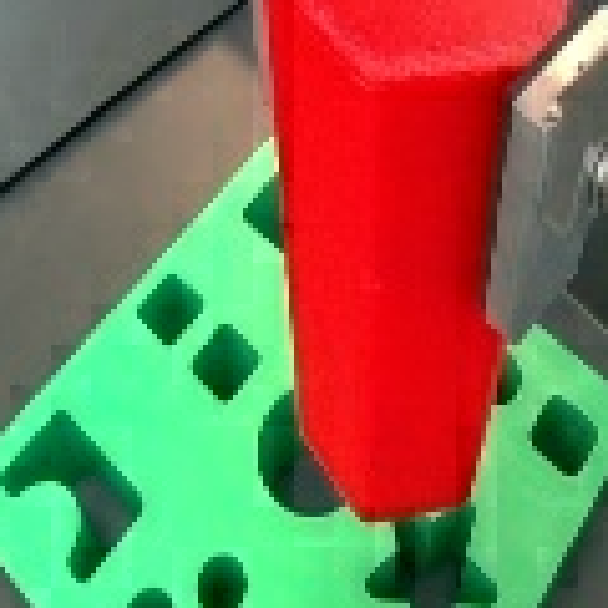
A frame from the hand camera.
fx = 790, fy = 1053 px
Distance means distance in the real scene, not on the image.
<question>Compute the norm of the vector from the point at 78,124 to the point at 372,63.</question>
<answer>Around 457 millimetres, point to point.</answer>
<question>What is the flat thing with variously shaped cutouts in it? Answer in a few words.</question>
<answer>A board with shaped holes</answer>
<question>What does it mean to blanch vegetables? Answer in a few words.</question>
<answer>Boil briefly, then chill quickly</answer>
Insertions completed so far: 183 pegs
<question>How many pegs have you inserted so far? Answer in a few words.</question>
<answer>183 pegs</answer>
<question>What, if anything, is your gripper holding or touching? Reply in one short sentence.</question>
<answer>It seems to be holding a long object with flat, angled sides.</answer>
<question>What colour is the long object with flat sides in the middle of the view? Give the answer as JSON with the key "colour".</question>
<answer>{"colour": "red"}</answer>
